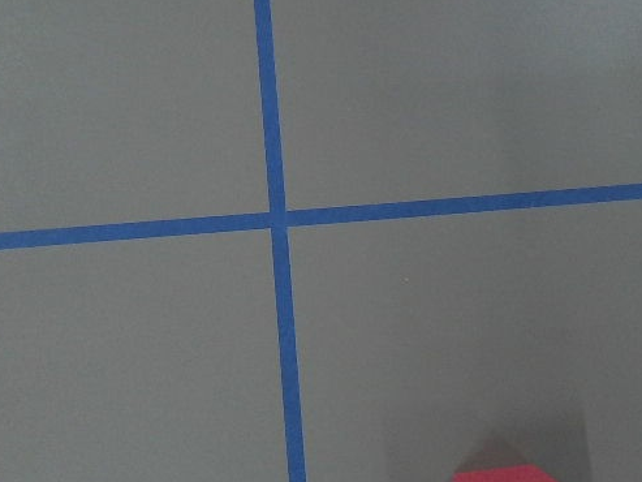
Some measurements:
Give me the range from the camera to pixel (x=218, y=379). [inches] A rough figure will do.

~14 inches

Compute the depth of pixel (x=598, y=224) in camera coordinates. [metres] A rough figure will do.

~0.37 metres

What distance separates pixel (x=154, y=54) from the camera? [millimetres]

~381 millimetres

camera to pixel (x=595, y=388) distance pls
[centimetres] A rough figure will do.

~36 centimetres

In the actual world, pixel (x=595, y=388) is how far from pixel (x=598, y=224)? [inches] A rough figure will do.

~4 inches

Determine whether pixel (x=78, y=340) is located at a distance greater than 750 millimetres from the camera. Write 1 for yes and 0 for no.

0

